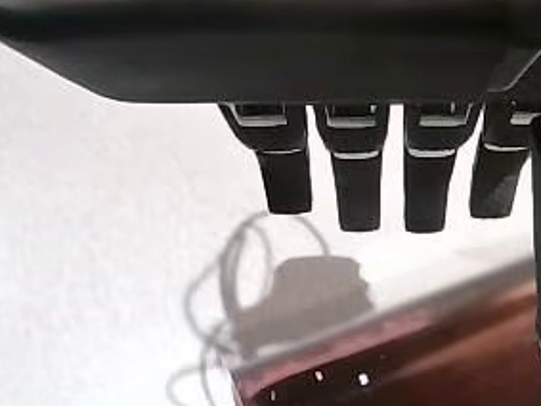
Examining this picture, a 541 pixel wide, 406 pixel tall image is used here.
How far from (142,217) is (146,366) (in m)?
0.137

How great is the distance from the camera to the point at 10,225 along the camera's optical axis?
60.6cm

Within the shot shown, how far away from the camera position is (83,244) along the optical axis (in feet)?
1.983

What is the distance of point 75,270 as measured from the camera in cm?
59.7

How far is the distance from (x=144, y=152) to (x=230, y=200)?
9.0cm

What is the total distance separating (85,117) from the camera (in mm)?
638

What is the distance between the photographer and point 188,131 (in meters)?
0.640

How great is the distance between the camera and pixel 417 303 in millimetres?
605

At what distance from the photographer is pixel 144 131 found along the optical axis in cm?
63.8

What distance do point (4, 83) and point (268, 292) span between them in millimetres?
305

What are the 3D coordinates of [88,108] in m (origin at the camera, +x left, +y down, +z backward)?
(0.164, -0.086, -0.640)

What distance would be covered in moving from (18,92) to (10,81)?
0.013 m

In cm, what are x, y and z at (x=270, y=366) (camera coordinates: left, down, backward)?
(0.0, 15.3, -57.9)

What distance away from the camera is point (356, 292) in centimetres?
60.3

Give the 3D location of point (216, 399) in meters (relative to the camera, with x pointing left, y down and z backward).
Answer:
(0.048, 0.178, -0.570)

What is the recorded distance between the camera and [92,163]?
0.626 m
